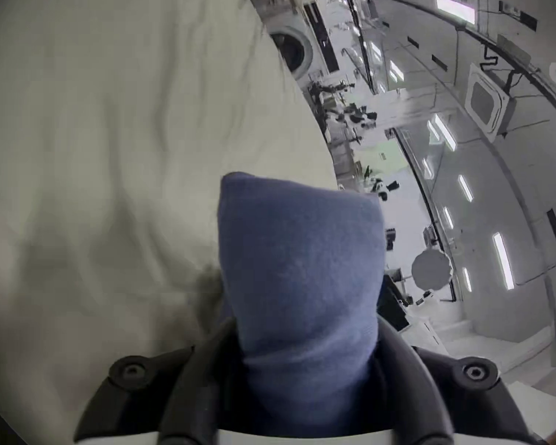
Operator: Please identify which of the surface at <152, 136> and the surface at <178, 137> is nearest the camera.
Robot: the surface at <152, 136>
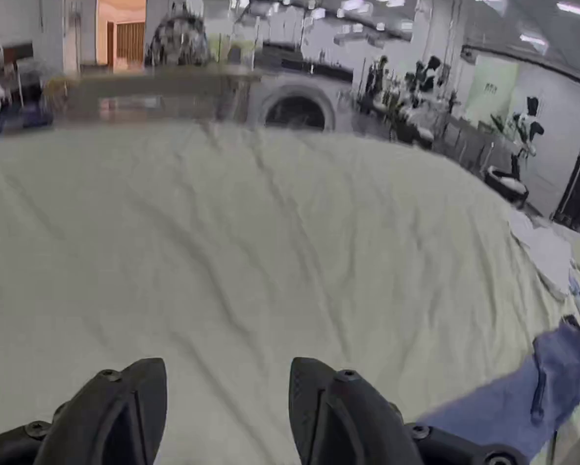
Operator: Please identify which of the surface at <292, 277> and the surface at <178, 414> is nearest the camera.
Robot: the surface at <178, 414>
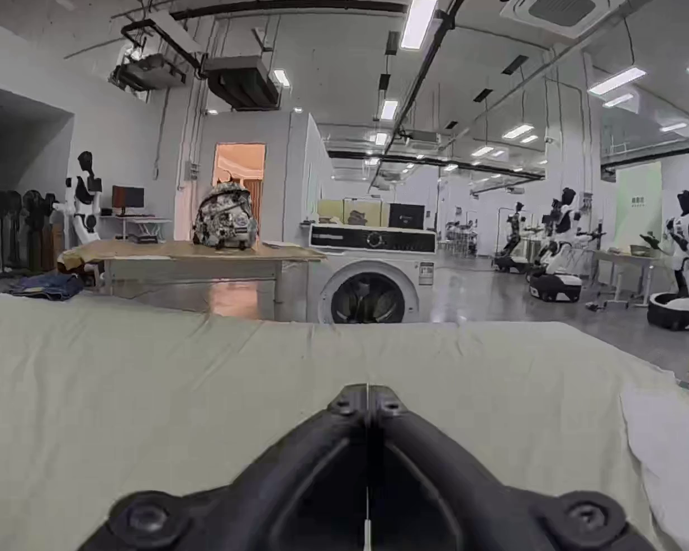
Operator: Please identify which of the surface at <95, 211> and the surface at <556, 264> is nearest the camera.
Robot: the surface at <95, 211>
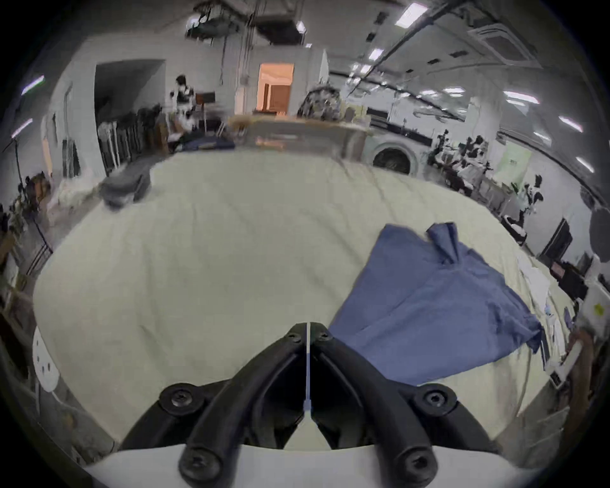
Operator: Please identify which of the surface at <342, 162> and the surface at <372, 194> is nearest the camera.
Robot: the surface at <372, 194>
